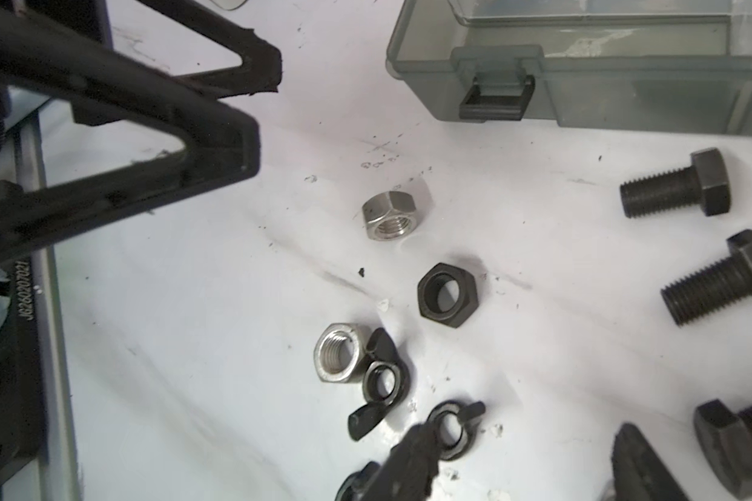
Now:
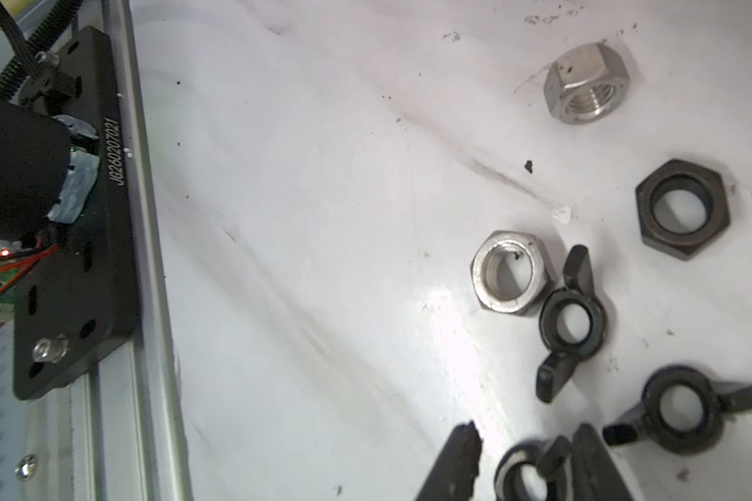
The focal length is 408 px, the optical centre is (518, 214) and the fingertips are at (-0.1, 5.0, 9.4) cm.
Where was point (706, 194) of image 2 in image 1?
[459, 284]
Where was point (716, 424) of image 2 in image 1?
[469, 436]
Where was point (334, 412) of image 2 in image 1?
[217, 483]
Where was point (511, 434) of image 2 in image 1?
[347, 468]
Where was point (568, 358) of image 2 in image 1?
[372, 408]
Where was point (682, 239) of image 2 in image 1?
[442, 315]
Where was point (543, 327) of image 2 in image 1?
[365, 388]
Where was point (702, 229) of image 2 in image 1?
[453, 308]
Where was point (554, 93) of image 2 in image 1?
[367, 224]
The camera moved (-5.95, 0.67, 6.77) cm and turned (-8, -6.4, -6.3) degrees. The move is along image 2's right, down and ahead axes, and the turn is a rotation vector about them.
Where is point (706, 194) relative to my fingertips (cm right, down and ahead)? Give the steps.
In image 1: (459, 284)
Lens distortion: small
With the camera's turn undone = (459, 284) rotated by (8, 6.4, 6.3) degrees = (501, 222)
Parallax in x = 501 - 706 = -205 px
Pixels from centre = 501 - 518 = -17 px
Depth = (focal length * move right - pixels from centre * move ahead) / parallax = (408 * (-5.95) - (-17) * 6.77) / (-205) = (-2427.6 - (-115.09)) / (-205) = -2312.51 / (-205) = 11.3 cm
Right of the camera = (x - centre x) * depth / focal length = (706 - 518) * 11.3 / 408 = 5.2 cm
Down from the camera = (y - centre y) * depth / focal length = (194 - 214) * 11.3 / 408 = -0.6 cm
Offset = (right, down, depth) - fingertips = (5.2, -0.6, 11.3) - (-0.1, 5.0, 9.4) = (5.3, -5.6, 1.9) cm
Would closing now pinch that exact spot? no
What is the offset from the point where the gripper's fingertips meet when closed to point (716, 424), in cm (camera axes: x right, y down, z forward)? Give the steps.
In image 1: (469, 436)
Lens distortion: small
With the camera's turn undone = (469, 436) rotated by (8, 6.4, 6.3) degrees = (497, 362)
Parallax in x = 497 - 716 = -219 px
Pixels from centre = 497 - 518 = -21 px
Depth = (focal length * move right - pixels from centre * move ahead) / parallax = (408 * (-5.95) - (-21) * 6.77) / (-219) = (-2427.6 - (-142.17)) / (-219) = -2285.43 / (-219) = 10.4 cm
Right of the camera: about 5.1 cm
Down from the camera: about 5.1 cm
Offset = (right, down, depth) - fingertips = (5.1, 5.1, 10.4) - (-0.1, 5.0, 9.4) = (5.2, 0.1, 1.0) cm
Would closing now pinch that exact spot? no
